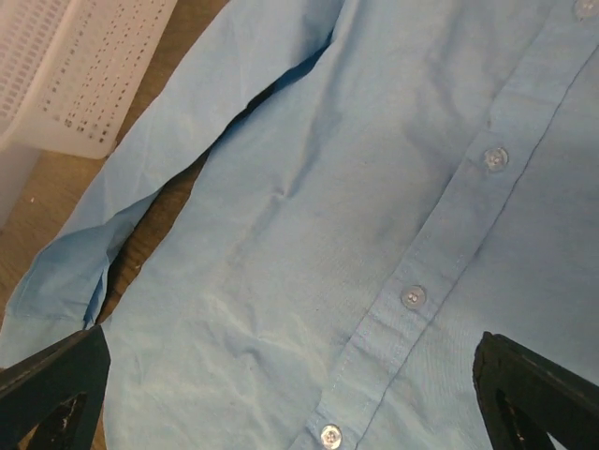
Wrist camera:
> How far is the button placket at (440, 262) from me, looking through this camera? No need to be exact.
19 centimeters
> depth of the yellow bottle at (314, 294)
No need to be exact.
no yellow bottle in this image
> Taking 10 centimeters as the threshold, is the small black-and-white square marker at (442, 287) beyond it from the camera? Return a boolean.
no small black-and-white square marker in this image
